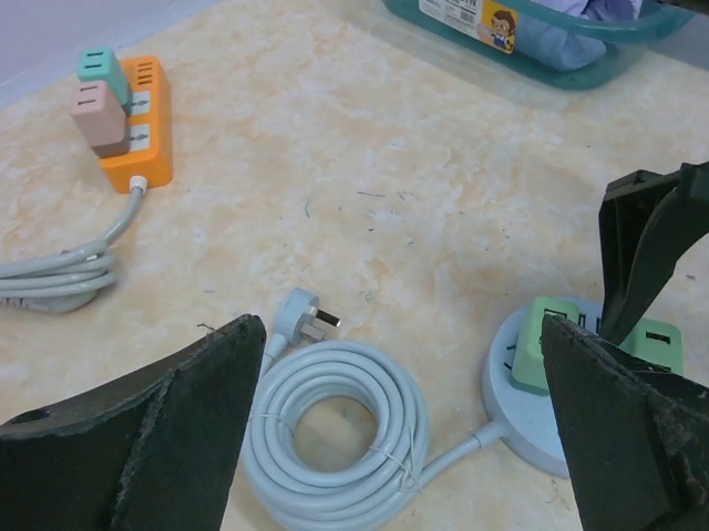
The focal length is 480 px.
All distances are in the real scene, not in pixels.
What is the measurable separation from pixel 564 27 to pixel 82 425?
0.48 metres

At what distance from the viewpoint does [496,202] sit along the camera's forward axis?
0.40 m

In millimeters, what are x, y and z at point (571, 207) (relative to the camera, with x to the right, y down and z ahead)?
(183, -49, 387)

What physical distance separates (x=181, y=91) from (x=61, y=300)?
0.26m

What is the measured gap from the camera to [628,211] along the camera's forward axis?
218mm

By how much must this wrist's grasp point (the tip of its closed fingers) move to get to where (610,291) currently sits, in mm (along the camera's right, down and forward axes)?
(119, -6, 88)

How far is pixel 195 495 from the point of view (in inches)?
4.11

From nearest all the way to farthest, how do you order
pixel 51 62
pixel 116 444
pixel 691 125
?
1. pixel 116 444
2. pixel 691 125
3. pixel 51 62

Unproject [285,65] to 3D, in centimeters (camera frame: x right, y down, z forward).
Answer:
(-7.4, -21.9, 53.1)

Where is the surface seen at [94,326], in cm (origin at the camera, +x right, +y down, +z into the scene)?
(-18.3, 4.4, 35.6)

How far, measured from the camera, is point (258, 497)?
10.01 inches

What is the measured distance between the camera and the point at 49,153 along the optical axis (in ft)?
1.55

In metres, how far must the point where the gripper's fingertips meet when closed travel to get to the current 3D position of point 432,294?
0.20

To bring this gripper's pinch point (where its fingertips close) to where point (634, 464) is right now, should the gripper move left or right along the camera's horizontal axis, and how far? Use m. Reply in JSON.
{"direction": "right", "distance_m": 0.039}

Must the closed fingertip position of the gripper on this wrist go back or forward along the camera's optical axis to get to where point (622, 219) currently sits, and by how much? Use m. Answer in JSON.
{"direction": "forward", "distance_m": 0.072}

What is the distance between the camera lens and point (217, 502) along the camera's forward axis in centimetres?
11.7

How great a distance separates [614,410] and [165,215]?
390 mm

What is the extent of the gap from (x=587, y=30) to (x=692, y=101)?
0.16 metres

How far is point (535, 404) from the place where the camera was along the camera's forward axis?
268 millimetres

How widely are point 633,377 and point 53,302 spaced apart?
1.240 ft

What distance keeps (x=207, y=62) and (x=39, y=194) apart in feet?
0.73

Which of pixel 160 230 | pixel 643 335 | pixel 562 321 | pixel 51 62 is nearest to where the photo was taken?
pixel 562 321

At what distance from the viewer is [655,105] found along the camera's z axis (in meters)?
0.46

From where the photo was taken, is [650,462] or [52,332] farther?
[52,332]

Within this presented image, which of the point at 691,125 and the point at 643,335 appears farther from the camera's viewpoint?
the point at 691,125

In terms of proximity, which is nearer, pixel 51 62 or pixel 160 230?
pixel 160 230

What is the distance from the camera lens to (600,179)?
405 mm
